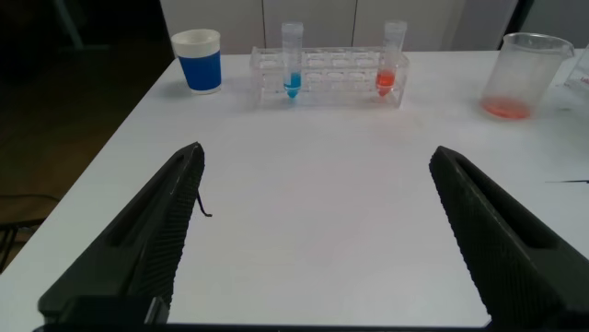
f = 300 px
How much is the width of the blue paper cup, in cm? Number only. 6.2
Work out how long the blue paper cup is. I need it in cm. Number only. 10.7
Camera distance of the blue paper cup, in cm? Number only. 50.5
